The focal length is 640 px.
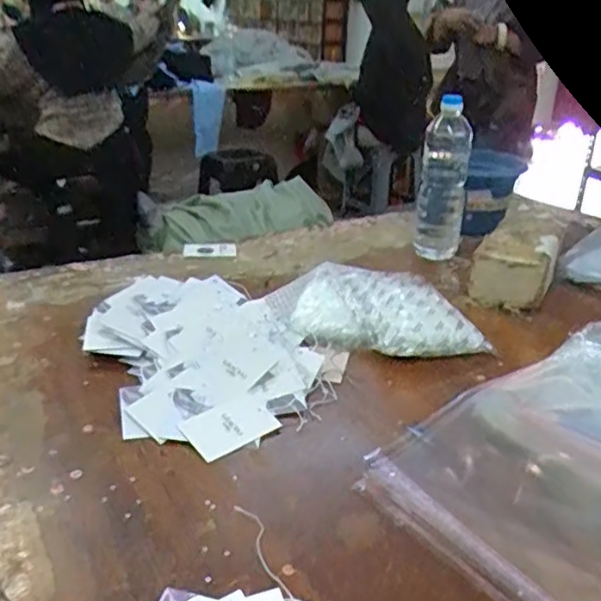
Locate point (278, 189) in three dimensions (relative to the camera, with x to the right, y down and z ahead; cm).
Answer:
(-7.6, -38.4, 220.9)

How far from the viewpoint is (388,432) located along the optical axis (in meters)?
0.678

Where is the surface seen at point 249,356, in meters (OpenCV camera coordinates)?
(-0.058, 0.064, 0.724)

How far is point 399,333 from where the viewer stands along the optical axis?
784 mm

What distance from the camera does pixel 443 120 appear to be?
100.8 cm

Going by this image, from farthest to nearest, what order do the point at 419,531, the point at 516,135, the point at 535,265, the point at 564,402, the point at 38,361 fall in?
the point at 516,135
the point at 535,265
the point at 38,361
the point at 564,402
the point at 419,531

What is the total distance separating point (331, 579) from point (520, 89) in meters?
2.084

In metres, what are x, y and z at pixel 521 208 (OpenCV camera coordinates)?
(0.472, -0.196, 1.361)

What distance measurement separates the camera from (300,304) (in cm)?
88.2

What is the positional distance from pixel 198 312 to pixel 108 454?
227mm

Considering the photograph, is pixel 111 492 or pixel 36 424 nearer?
pixel 111 492

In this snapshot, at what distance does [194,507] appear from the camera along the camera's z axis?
557 mm

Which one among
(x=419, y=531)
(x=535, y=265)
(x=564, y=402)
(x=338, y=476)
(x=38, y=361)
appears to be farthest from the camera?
(x=535, y=265)

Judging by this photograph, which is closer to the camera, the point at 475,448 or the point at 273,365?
the point at 475,448

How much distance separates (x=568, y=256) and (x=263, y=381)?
0.611m

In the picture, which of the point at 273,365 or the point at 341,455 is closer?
the point at 341,455

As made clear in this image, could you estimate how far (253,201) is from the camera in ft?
7.506

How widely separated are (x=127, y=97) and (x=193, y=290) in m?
2.070

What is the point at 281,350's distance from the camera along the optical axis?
0.753 meters

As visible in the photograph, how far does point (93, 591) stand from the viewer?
18.57 inches

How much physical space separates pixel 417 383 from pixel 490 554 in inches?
10.47

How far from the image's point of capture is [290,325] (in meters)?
0.832

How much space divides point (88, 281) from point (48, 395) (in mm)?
294
